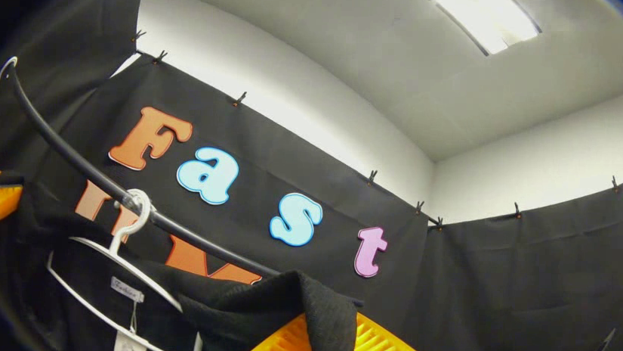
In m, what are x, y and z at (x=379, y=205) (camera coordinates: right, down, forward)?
(0.354, 0.175, 1.212)

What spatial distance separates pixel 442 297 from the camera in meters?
0.949

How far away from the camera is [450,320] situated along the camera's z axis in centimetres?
82.9

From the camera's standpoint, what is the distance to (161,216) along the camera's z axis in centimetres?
26.4

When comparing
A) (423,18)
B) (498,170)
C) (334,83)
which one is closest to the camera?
(423,18)

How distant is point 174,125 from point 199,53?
1.015 metres

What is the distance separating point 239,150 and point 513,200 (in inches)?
75.45

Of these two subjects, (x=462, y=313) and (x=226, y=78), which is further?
(x=226, y=78)

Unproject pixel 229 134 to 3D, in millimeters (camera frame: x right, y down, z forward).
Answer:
(-375, -215, 1041)

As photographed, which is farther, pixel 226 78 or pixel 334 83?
pixel 334 83

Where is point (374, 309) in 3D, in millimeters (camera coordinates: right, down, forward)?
(296, 731, 967)

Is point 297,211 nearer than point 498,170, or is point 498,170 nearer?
point 297,211

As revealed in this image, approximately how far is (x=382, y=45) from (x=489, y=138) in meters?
1.405

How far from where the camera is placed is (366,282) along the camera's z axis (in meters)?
1.020

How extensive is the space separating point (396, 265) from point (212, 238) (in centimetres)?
89.7

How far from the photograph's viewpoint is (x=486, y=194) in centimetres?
160.4

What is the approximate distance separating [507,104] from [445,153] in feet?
3.102

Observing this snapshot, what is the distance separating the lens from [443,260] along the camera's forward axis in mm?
1095

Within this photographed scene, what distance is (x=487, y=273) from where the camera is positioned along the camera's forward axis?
854mm

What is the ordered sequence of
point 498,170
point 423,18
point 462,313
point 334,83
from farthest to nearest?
point 334,83 → point 498,170 → point 423,18 → point 462,313

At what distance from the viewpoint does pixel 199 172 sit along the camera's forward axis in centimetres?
91.7

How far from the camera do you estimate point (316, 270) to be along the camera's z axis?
96.0 centimetres

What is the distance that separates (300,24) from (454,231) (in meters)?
2.162
